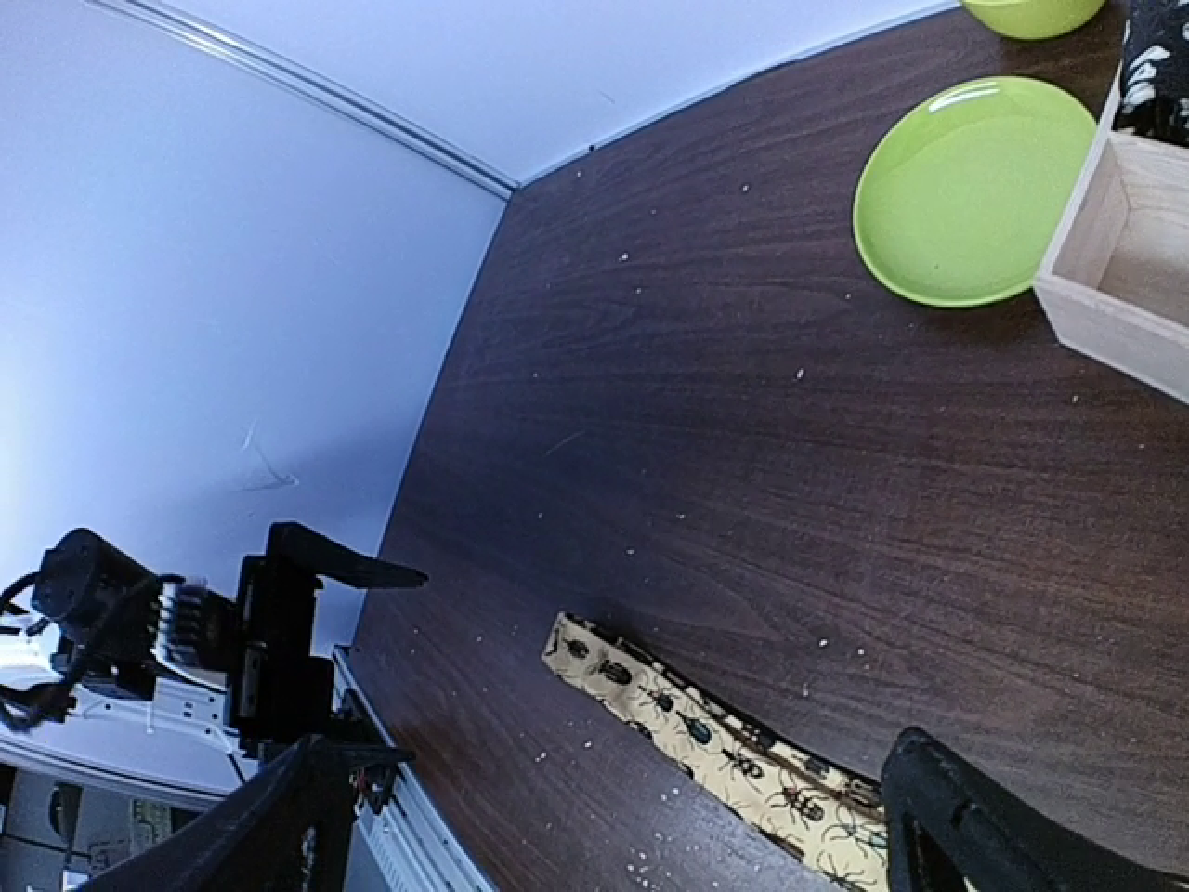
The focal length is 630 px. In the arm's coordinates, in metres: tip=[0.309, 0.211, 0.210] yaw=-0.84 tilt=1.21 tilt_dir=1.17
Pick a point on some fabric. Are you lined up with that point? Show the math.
Fabric: pixel (810, 807)
Spot straight below the gripper: (983, 756)
Offset right in the picture ≈ -0.080 m
Offset up in the picture ≈ -0.009 m
Picture right, in the arm's axes = (cos(yaw), sin(yaw)) = (cos(-0.84), sin(-0.84)) = (0.667, -0.745)
Picture up, in the arm's axes = (-sin(yaw), cos(yaw)) = (0.745, 0.667)
Move = offset right * picture right + offset up * picture up = -0.080 * (0.667, -0.745) + (-0.009) * (0.745, 0.667) = (-0.060, 0.054) m
Goal = tip + move = (0.309, 0.211) + (-0.060, 0.054) = (0.249, 0.265) m
Distance to move = sqrt((-0.060)^2 + 0.054^2) = 0.081 m
Lined up (within 0.02 m)? 0.081 >= 0.02, so no
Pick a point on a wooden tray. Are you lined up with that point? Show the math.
Wooden tray: pixel (1111, 279)
Spot straight below the gripper: (983, 756)
Offset right in the picture ≈ 0.126 m
Offset up in the picture ≈ 0.169 m
Picture right, in the arm's axes = (cos(yaw), sin(yaw)) = (cos(-0.84), sin(-0.84)) = (0.667, -0.745)
Picture up, in the arm's axes = (-sin(yaw), cos(yaw)) = (0.745, 0.667)
Move = offset right * picture right + offset up * picture up = 0.126 * (0.667, -0.745) + 0.169 * (0.745, 0.667) = (0.210, 0.019) m
Goal = tip + move = (0.309, 0.211) + (0.210, 0.019) = (0.519, 0.230) m
Distance to move = sqrt(0.210^2 + 0.019^2) = 0.211 m
Lined up (within 0.02 m)? 0.211 >= 0.02, so no
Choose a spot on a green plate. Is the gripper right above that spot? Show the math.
Green plate: pixel (968, 184)
Spot straight below the gripper: (983, 756)
Offset right in the picture ≈ 0.091 m (measured parallel to the ground, though from here the point appears left of the landing spot)
Offset up in the picture ≈ 0.263 m
Picture right, in the arm's axes = (cos(yaw), sin(yaw)) = (cos(-0.84), sin(-0.84)) = (0.667, -0.745)
Picture up, in the arm's axes = (-sin(yaw), cos(yaw)) = (0.745, 0.667)
Move = offset right * picture right + offset up * picture up = 0.091 * (0.667, -0.745) + 0.263 * (0.745, 0.667) = (0.257, 0.108) m
Goal = tip + move = (0.309, 0.211) + (0.257, 0.108) = (0.566, 0.319) m
Distance to move = sqrt(0.257^2 + 0.108^2) = 0.279 m
Lined up (within 0.02 m)? 0.279 >= 0.02, so no
